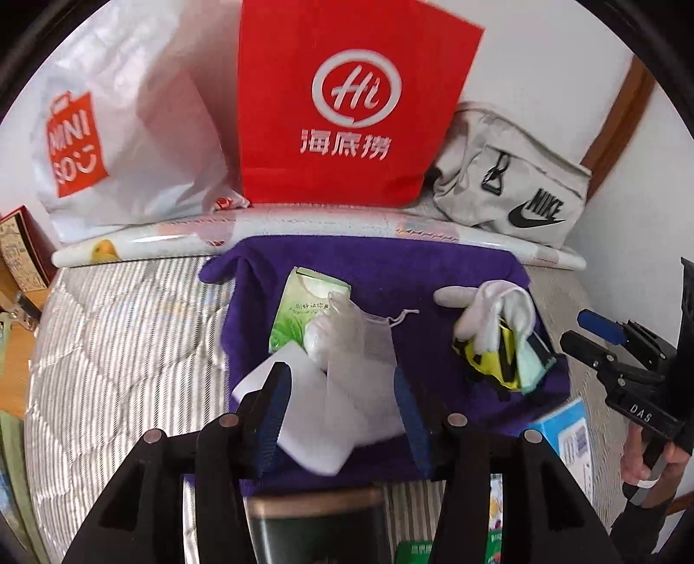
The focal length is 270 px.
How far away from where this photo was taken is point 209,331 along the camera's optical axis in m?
0.21

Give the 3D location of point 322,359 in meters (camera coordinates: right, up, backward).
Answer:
(-0.013, -0.039, -0.173)

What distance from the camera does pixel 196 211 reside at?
0.24m

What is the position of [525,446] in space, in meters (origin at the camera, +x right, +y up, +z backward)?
(0.056, -0.045, -0.058)

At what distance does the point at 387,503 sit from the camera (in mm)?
167

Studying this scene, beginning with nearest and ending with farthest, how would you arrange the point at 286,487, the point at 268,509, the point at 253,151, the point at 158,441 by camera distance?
the point at 158,441 < the point at 268,509 < the point at 286,487 < the point at 253,151

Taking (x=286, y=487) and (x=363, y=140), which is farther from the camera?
(x=363, y=140)

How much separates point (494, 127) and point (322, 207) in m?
0.25

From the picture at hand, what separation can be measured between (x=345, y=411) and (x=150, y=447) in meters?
0.13

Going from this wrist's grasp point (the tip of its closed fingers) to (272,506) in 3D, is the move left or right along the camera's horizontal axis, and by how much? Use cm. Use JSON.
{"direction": "left", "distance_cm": 3.8}

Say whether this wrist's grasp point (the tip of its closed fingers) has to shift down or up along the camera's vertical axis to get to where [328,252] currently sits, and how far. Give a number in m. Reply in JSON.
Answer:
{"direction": "up", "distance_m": 0.080}

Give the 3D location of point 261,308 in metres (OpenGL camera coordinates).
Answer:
(-0.070, -0.006, -0.220)

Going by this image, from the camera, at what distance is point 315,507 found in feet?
0.37

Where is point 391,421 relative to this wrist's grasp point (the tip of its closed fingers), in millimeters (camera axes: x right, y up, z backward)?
(36, -53, -49)

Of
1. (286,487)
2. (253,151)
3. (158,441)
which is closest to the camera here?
(158,441)

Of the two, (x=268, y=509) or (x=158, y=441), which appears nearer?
(x=158, y=441)

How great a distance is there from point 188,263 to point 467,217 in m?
0.35

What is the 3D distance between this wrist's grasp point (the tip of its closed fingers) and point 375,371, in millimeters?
73

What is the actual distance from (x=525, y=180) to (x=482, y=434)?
1.194 ft

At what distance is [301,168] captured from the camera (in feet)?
0.88

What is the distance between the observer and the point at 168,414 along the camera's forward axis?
170mm

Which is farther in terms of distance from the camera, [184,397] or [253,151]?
[253,151]

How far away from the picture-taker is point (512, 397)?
0.23m

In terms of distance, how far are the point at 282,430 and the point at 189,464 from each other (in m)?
0.09

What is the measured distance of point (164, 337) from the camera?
0.20m

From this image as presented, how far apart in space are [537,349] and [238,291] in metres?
0.29

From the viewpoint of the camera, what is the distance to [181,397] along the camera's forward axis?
0.592 feet
